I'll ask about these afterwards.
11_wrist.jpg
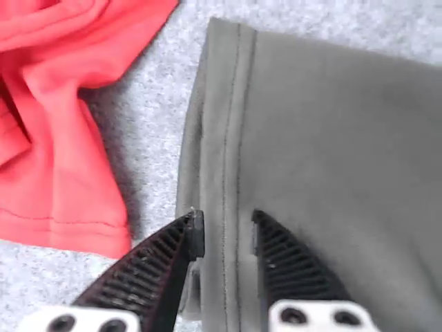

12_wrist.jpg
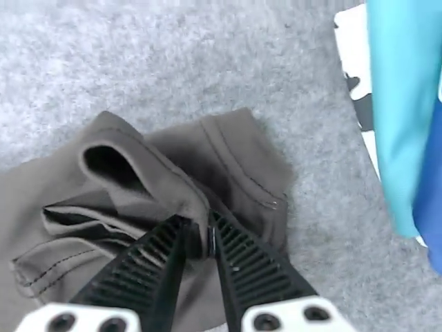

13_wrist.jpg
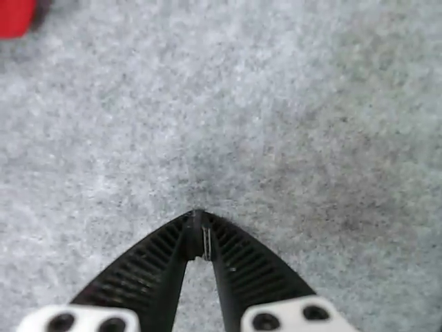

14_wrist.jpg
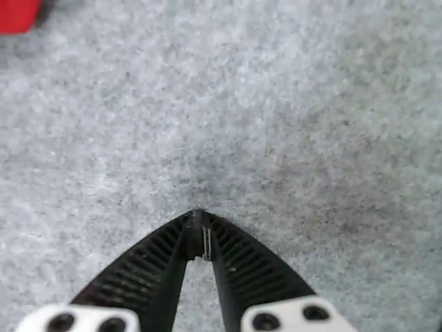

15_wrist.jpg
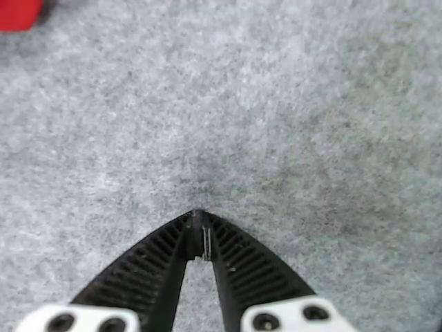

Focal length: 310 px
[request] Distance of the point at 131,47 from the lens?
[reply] Roughly 10.2 cm from the viewpoint.
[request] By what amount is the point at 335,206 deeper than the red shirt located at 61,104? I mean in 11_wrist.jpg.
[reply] I'd say 2.0 cm.
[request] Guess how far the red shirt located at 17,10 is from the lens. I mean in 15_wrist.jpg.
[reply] Around 9.0 cm.
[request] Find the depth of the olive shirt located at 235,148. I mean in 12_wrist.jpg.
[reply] Somewhere near 17.5 cm.
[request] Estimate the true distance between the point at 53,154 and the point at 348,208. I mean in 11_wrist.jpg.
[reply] Around 13.9 cm.
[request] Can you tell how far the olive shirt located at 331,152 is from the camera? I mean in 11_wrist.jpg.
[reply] About 14.2 cm from the camera.
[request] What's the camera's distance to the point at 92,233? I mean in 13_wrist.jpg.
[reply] Approximately 12.1 cm.
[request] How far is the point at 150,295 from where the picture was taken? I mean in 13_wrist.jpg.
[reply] Looks like 8.2 cm.
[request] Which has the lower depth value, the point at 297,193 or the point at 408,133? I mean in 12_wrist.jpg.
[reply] The point at 408,133 is closer to the camera.
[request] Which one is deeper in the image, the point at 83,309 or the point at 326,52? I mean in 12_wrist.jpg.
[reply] Farther: the point at 326,52
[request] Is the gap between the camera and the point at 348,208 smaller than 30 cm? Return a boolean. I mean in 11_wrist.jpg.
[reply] True
